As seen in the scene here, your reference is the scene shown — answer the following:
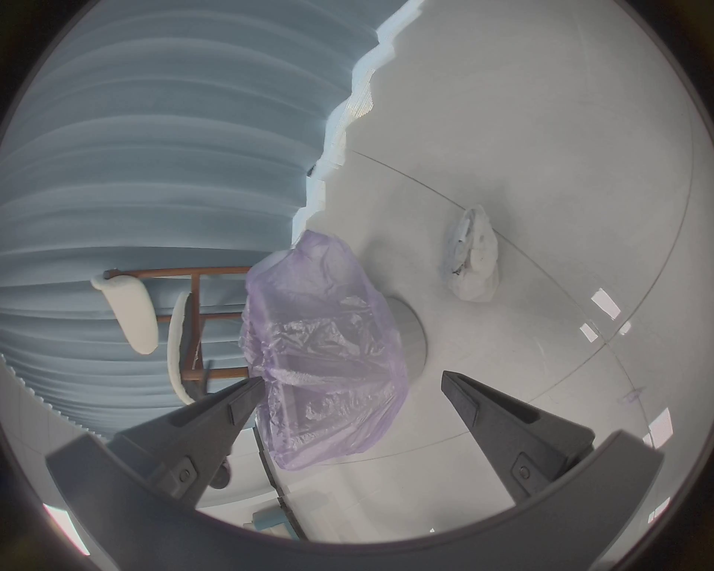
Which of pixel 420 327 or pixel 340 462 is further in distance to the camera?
pixel 340 462

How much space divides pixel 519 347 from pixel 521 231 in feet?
0.464

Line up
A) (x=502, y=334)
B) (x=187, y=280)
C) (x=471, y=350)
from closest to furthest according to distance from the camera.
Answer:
(x=502, y=334)
(x=471, y=350)
(x=187, y=280)

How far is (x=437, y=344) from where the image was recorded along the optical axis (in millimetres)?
283

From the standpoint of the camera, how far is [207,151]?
403 mm

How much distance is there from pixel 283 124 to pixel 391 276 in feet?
1.700

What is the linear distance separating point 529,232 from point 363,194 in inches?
13.20

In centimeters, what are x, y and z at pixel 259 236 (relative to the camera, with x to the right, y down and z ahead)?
(-35.5, -18.0, 64.9)

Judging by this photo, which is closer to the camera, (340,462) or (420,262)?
(420,262)

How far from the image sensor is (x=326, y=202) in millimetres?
542

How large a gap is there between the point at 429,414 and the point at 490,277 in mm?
253

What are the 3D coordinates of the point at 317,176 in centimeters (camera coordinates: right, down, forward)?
(-13.3, -36.9, 59.2)

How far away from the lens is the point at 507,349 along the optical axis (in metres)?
0.199

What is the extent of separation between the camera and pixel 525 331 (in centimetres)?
18.2

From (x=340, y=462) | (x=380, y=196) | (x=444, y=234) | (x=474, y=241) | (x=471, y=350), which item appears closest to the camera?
(x=474, y=241)

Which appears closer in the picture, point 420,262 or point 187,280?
point 420,262

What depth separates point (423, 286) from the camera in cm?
30.5

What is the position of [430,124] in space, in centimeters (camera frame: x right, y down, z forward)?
(12.8, -27.8, 26.0)

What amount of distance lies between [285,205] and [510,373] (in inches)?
28.01

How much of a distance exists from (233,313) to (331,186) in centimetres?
75.3

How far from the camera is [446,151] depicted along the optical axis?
0.247 metres

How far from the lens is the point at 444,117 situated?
9.32 inches

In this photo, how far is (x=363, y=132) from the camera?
39.6cm
